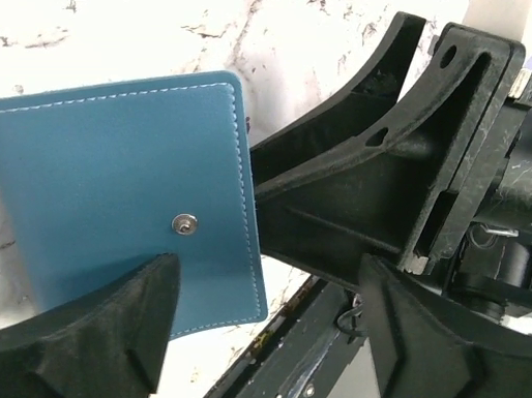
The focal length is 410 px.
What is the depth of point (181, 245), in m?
0.140
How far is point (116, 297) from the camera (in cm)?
10.1
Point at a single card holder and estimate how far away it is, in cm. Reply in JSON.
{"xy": [108, 167], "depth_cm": 12.1}
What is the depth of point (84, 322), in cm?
8.5
